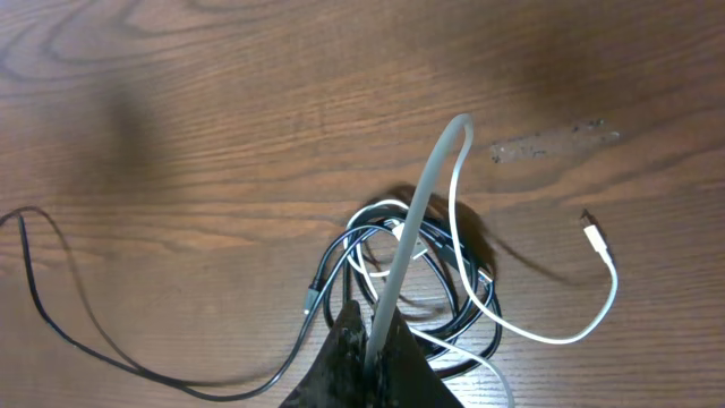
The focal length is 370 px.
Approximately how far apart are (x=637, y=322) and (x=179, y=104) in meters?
0.41

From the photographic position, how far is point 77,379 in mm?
385

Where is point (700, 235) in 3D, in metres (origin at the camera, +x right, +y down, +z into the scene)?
(0.213, 0.020, 0.227)

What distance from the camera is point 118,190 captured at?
1.233ft

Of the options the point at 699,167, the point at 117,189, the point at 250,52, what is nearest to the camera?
the point at 699,167

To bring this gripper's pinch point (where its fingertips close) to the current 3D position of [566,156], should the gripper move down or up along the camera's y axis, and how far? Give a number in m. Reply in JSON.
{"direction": "up", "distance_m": 0.066}

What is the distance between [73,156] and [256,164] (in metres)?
0.23

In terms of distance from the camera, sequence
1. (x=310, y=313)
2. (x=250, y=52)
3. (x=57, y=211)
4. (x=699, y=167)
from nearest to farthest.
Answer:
1. (x=699, y=167)
2. (x=310, y=313)
3. (x=250, y=52)
4. (x=57, y=211)

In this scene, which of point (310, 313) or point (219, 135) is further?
point (219, 135)

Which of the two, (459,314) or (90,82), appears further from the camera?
(90,82)

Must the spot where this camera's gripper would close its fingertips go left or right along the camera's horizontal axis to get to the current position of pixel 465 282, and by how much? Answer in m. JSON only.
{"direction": "right", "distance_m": 0.075}

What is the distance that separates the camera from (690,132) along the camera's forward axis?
0.23 metres

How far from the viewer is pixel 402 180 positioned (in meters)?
0.29

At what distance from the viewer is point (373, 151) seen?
29.4 centimetres

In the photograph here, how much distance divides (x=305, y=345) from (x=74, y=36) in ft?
1.37

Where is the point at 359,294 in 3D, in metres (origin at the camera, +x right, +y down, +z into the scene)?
(0.000, 0.073, 0.294)

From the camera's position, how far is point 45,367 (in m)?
0.40

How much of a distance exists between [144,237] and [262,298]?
14.5cm

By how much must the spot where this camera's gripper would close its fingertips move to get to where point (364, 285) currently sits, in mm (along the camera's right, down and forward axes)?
(4, 30, 196)

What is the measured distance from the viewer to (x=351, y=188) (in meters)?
0.30

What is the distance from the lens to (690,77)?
0.23 m

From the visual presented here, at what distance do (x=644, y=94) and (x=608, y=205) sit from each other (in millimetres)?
76

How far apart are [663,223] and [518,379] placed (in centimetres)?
14.0

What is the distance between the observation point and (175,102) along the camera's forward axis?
0.36 metres

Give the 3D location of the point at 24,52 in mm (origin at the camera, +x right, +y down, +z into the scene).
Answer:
(-393, -176, 428)

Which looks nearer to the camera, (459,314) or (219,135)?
(459,314)

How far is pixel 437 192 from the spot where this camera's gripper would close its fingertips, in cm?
19.6
